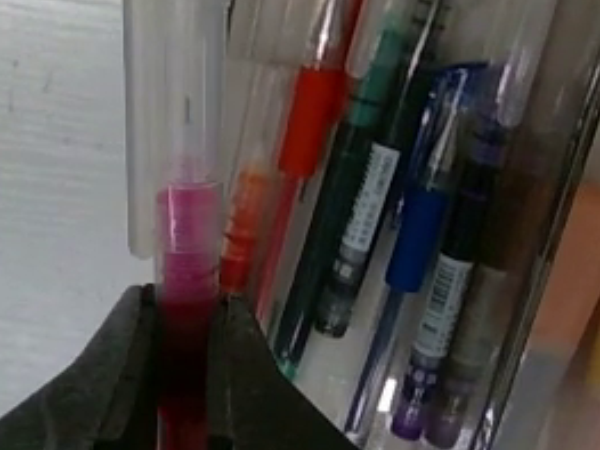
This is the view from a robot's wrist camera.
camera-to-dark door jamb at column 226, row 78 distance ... no dark door jamb in view
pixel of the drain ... drain not visible
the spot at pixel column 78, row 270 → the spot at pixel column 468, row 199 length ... 11.6 centimetres
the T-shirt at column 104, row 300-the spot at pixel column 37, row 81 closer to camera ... can't see any T-shirt
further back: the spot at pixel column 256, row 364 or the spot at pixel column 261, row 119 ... the spot at pixel column 261, row 119
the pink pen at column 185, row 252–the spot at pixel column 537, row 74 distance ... 14.0 centimetres
